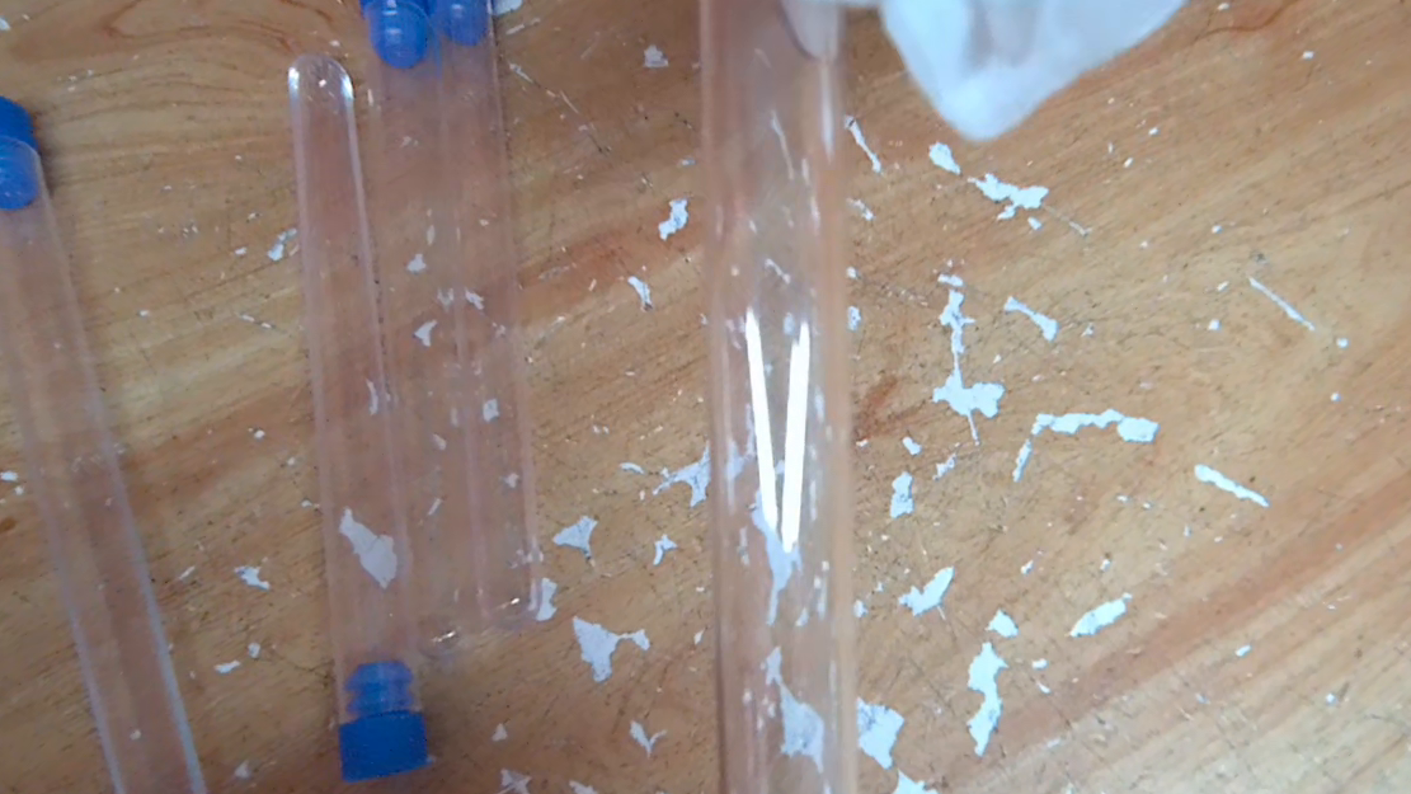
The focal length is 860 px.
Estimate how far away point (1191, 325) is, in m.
0.222
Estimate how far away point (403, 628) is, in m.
0.179
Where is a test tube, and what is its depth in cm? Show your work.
Position in the image: (28, 290)
Edges: (24, 477), (118, 453)
Apparent size = √((118 - 24)² + (477 - 453)²) = 97 px
Physical size ≈ 2.0 cm
Depth = focal length × physical size / apparent size = 860 × 2.0 / 97 = 17.7 cm
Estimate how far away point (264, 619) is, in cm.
18.4
